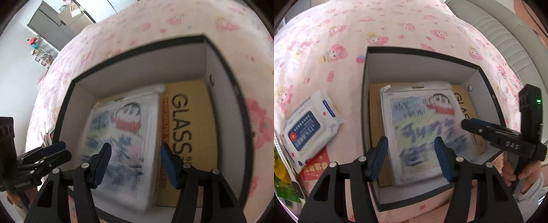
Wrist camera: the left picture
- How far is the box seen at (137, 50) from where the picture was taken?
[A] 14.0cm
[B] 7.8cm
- A
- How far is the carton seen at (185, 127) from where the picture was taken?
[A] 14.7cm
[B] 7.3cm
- A
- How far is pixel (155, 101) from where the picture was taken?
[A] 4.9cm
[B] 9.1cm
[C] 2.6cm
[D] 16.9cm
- D
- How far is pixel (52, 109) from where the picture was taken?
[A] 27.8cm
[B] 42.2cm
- B
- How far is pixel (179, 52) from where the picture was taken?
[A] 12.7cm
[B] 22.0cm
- A
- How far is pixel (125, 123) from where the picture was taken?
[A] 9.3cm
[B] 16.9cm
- B
